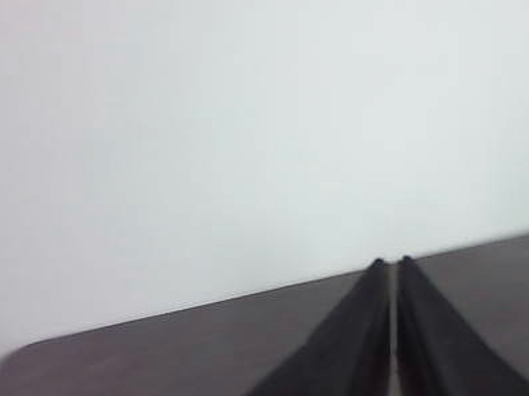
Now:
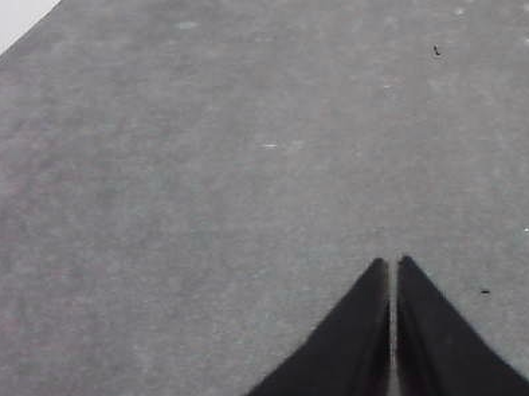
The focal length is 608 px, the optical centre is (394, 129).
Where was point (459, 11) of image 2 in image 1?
hidden
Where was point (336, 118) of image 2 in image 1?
out of view
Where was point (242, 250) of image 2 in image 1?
out of view
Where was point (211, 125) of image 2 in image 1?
out of view
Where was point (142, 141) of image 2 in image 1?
out of view
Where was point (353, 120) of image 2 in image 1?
out of view
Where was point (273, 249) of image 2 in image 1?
out of view
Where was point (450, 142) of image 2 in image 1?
out of view
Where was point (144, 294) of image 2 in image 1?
out of view
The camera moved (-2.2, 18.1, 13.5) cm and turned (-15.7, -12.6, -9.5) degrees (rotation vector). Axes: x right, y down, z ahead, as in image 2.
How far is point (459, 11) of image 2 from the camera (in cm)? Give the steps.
Match in image 1: hidden, so can't triangulate
Depth: about 54.0 cm
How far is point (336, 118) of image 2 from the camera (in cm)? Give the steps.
Match in image 1: out of view, so can't triangulate
Depth: about 39.4 cm
